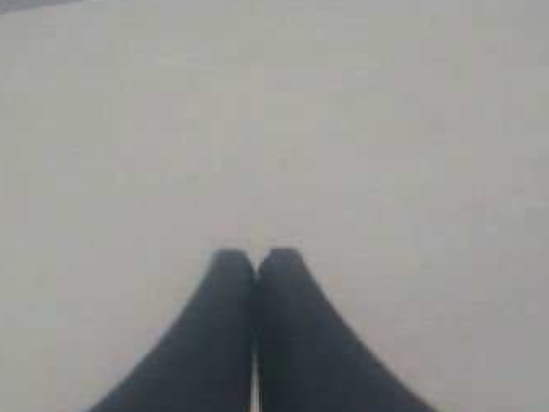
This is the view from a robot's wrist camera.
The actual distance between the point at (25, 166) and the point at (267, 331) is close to 41.2 centimeters.
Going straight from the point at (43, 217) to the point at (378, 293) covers 18.8 centimeters.
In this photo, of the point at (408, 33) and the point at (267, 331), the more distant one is the point at (408, 33).
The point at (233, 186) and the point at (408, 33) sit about 19.2 centimeters from each other.
